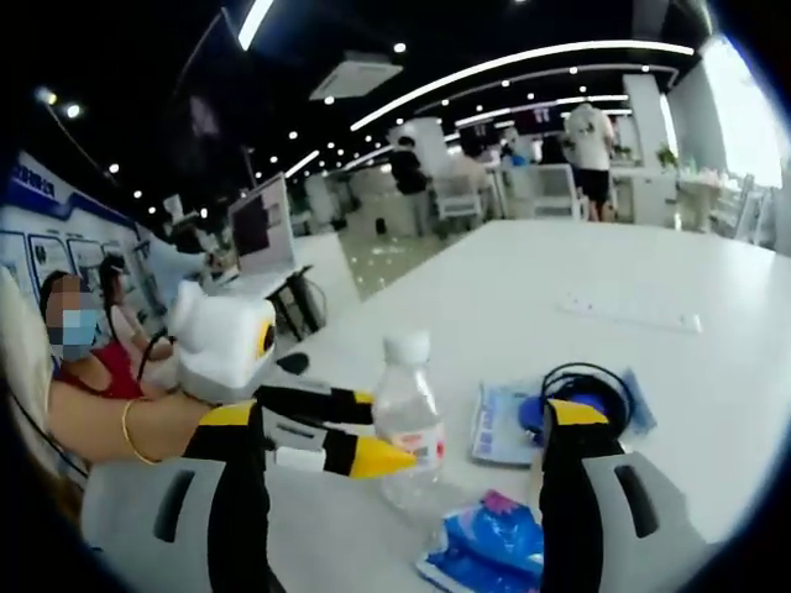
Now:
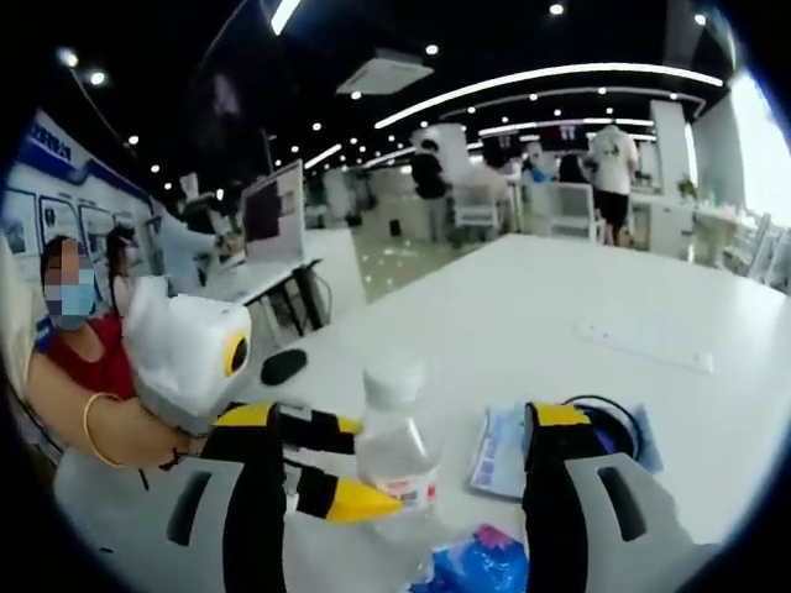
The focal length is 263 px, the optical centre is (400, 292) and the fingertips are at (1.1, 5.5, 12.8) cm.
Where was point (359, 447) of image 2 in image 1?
[376, 413]
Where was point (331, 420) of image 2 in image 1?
[349, 394]
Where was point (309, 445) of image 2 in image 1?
[329, 418]
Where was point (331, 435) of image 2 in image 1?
[349, 408]
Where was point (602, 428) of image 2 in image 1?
[592, 393]
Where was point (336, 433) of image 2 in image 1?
[354, 404]
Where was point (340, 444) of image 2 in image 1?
[357, 416]
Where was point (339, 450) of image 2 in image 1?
[356, 421]
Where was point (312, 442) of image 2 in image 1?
[331, 417]
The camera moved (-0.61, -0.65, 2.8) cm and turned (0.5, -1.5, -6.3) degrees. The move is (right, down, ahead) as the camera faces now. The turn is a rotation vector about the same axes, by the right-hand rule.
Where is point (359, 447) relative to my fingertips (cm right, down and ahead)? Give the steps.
Same point in image 1: (376, 413)
Lens distortion: too large to triangulate
Depth ≈ 13.4 cm
Right of the camera ≈ -2.5 cm
Down from the camera ≈ 9.2 cm
From the fingertips = (right, down, depth) - fingertips = (-2.5, 9.2, 13.4) - (1.1, 5.5, 12.8) = (-3.6, 3.7, 0.6) cm
Between the fingers? no
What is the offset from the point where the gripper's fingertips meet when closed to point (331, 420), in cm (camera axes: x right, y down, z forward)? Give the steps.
Same point in image 1: (349, 394)
Lens distortion: too large to triangulate
Depth ≈ 17.9 cm
Right of the camera ≈ -5.3 cm
Down from the camera ≈ 9.8 cm
From the fingertips = (right, down, depth) - fingertips = (-5.3, 9.8, 17.9) - (1.1, 5.5, 12.8) = (-6.4, 4.3, 5.1) cm
Between the fingers? no
